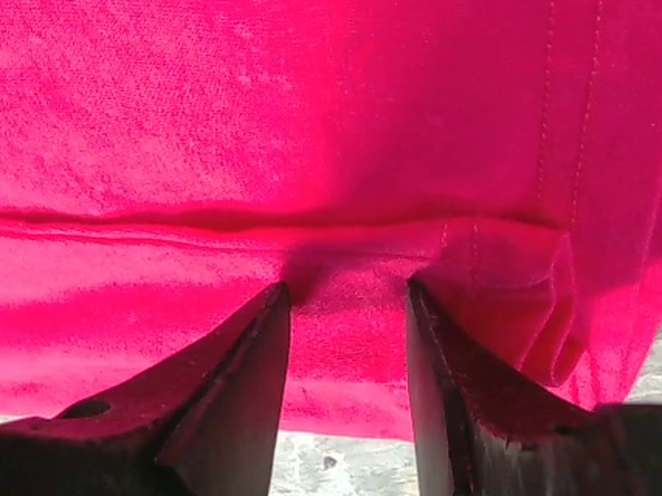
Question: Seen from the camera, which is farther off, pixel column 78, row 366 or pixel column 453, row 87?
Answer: pixel column 78, row 366

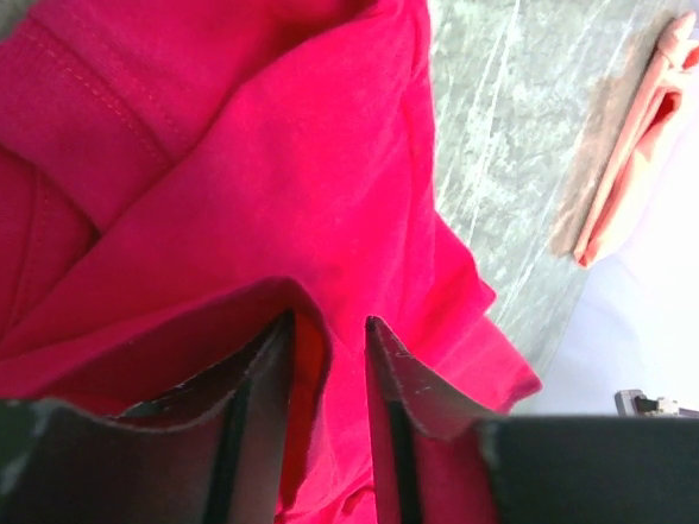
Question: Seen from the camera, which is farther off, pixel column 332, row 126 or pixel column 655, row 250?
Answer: pixel column 655, row 250

